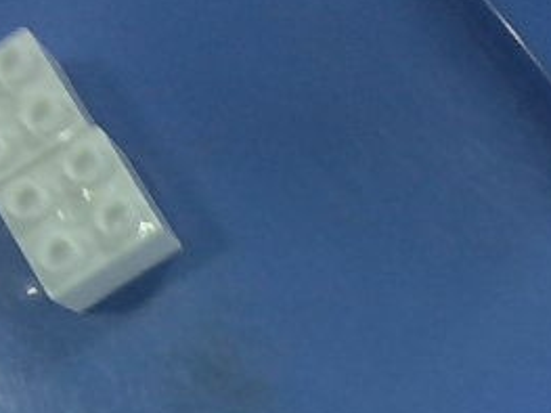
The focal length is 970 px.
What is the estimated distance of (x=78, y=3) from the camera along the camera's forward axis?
277 millimetres

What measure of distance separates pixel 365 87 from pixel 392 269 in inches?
1.91

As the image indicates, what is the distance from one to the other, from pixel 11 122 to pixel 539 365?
0.465ft

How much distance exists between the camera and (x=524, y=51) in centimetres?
25.0

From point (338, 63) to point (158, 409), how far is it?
100mm

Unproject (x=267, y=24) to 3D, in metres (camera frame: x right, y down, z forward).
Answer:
(-0.002, -0.048, 0.265)

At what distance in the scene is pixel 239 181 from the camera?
25.4 cm

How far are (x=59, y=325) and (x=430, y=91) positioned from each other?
11.2 cm

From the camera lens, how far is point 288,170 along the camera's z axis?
9.94 inches

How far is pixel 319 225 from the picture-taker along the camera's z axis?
0.247 meters

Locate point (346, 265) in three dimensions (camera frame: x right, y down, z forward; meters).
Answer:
(0.018, 0.015, 0.243)

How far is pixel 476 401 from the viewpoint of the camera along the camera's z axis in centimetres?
22.8

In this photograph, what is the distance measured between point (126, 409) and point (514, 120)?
0.121 meters

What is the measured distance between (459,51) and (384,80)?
2.1cm

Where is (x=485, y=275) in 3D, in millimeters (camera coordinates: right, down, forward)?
(51, 17, 236)

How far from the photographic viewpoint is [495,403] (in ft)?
0.746

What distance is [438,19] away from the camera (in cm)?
25.7

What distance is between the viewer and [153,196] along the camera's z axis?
257mm
